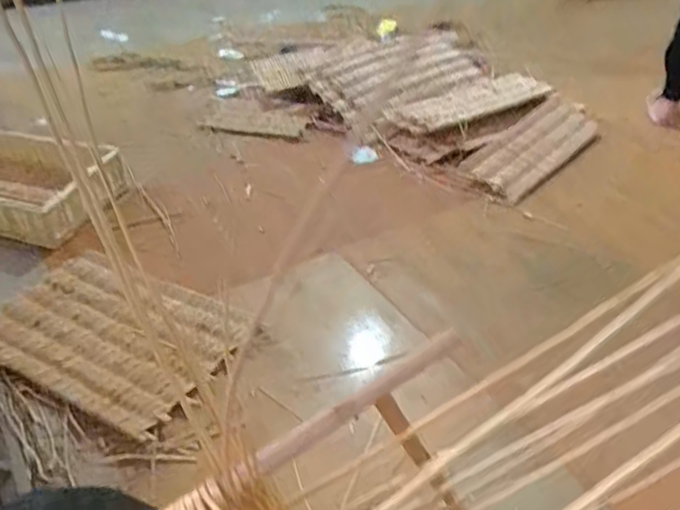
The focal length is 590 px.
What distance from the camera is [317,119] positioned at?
1.805 meters

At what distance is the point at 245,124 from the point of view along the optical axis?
5.766ft

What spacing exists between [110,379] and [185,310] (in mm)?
195

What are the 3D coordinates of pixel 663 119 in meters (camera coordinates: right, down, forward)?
(0.963, -0.403, 1.745)

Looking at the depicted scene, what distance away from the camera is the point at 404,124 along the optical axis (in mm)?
1632

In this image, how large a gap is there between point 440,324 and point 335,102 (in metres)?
0.777

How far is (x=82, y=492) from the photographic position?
91.0 centimetres

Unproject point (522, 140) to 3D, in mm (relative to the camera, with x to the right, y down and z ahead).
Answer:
(506, -316, 1621)

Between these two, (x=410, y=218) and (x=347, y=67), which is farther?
(x=347, y=67)

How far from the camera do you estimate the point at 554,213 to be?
1490 millimetres

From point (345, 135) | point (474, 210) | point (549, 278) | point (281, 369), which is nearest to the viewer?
point (281, 369)

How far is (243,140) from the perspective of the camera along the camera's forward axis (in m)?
1.670

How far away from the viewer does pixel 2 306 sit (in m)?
1.110

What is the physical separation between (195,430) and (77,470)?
18.4 cm

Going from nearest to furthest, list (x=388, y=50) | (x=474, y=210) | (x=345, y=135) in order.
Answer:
1. (x=474, y=210)
2. (x=345, y=135)
3. (x=388, y=50)

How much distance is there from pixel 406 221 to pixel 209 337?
61.7cm

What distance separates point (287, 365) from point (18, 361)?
471 millimetres

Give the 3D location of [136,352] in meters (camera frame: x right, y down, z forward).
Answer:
(-0.369, 0.176, 1.061)

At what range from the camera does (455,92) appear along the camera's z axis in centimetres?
180.3

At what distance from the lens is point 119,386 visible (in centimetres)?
98.0

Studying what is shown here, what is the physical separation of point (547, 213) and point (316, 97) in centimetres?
75.4

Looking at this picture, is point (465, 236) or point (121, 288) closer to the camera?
point (121, 288)

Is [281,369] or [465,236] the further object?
[465,236]
